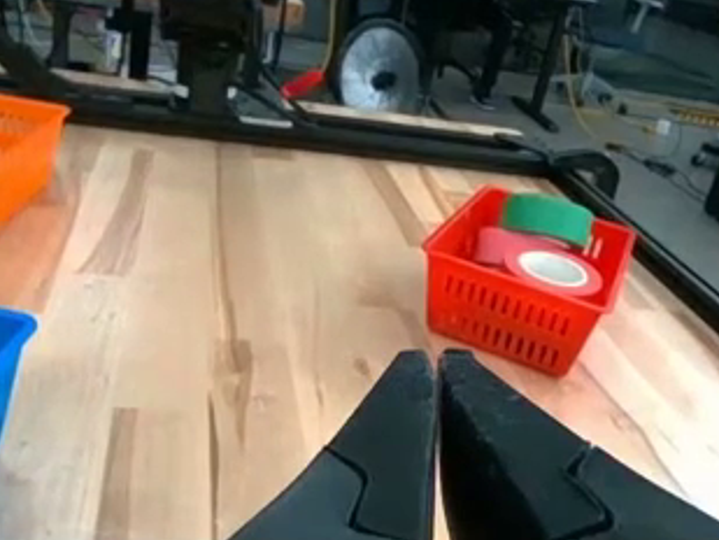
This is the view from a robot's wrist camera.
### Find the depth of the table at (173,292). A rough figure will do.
approx. 47 centimetres

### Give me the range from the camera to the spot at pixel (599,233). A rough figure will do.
approx. 55 centimetres

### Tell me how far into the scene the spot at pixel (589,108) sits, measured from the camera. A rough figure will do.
approx. 422 centimetres

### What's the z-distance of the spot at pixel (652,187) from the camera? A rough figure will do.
approx. 366 centimetres

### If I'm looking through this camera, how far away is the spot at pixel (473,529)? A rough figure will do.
approx. 8 centimetres

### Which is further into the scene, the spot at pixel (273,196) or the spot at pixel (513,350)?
the spot at pixel (273,196)

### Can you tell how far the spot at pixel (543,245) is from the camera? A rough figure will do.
approx. 50 centimetres

